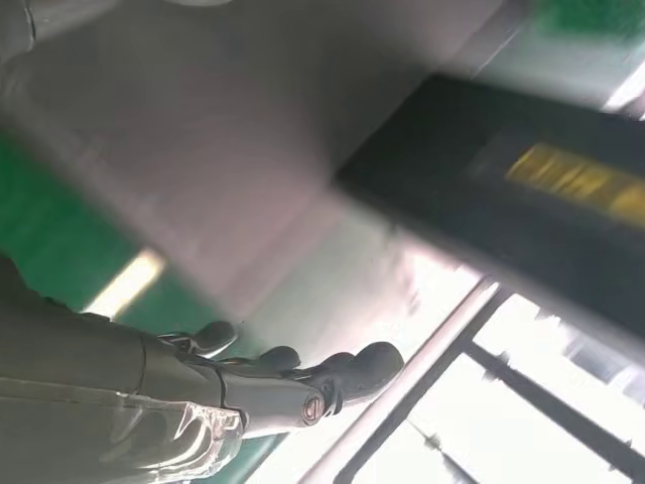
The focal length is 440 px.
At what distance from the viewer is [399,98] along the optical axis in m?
0.384

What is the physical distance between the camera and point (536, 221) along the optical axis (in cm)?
27.9

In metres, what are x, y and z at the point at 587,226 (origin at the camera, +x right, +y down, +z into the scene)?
(0.152, -0.009, 0.265)

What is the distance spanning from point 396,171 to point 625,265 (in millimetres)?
158

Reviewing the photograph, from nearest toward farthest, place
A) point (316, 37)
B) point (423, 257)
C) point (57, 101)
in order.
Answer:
point (57, 101) → point (316, 37) → point (423, 257)

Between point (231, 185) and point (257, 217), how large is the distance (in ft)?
0.128

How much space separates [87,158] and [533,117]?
299 millimetres

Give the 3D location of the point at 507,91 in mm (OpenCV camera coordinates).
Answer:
(138, -114, 341)

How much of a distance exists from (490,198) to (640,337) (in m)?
0.114

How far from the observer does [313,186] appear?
36.6 centimetres

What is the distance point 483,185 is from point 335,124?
0.400 ft

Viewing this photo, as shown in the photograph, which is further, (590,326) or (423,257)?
(423,257)

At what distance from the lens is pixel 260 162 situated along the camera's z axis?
0.321 m

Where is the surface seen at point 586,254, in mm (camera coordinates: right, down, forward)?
(148, 7, 257)

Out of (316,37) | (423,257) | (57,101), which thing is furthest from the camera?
(423,257)

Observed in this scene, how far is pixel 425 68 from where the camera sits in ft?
1.284

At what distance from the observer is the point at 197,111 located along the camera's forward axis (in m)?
0.273

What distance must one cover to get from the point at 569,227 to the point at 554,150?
2.36 inches

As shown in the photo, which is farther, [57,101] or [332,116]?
[332,116]

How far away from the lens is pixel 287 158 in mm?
336

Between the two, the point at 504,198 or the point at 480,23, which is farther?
the point at 480,23

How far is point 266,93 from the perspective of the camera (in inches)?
11.78

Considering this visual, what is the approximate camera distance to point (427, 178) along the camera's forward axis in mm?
328
